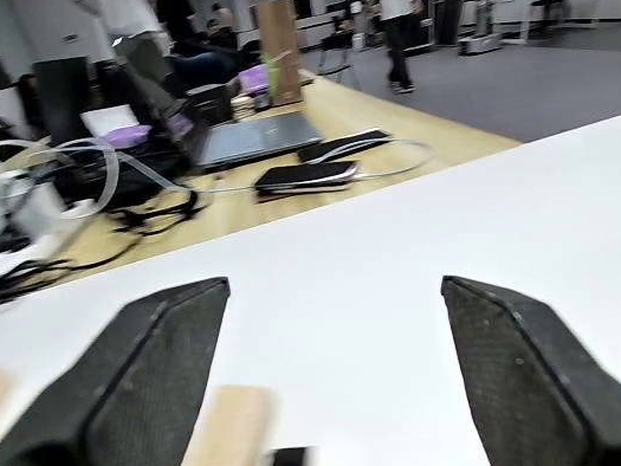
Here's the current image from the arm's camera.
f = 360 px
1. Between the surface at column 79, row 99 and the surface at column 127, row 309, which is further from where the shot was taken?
The surface at column 79, row 99 is the more distant one.
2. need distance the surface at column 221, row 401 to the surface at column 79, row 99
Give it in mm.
About 960 mm, straight-line.
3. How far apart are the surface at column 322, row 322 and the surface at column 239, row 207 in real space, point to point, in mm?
304 mm or so.
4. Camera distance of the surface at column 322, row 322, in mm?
Close to 278 mm.
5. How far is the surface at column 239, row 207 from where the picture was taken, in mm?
Maybe 540 mm.
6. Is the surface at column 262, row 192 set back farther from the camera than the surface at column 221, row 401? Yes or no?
yes
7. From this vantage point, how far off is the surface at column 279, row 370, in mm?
It's 246 mm away.
